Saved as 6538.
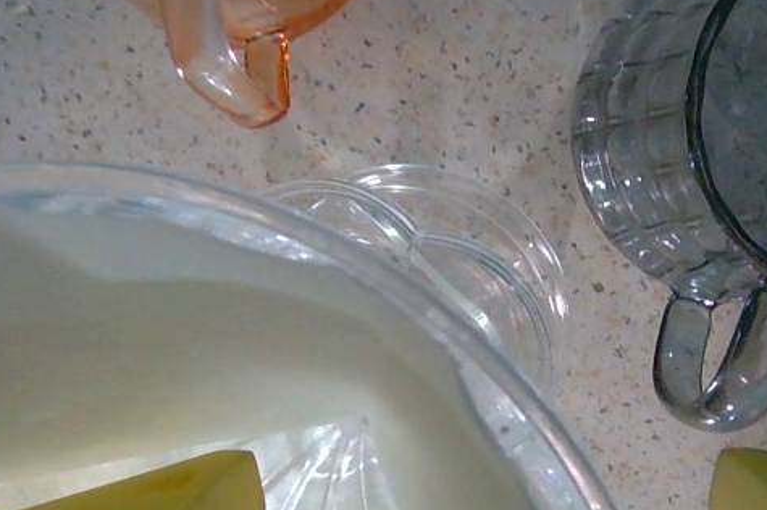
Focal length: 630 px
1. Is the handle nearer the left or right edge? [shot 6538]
left
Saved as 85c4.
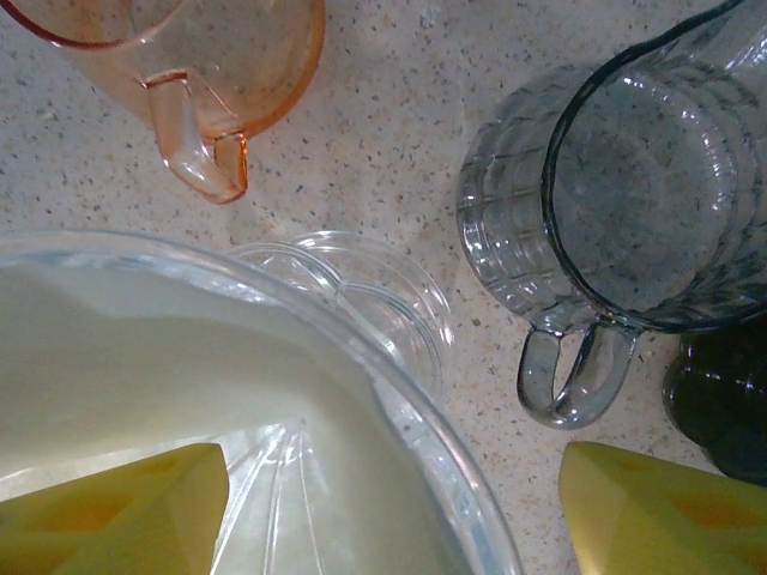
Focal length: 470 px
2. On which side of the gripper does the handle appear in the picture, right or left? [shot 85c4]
left
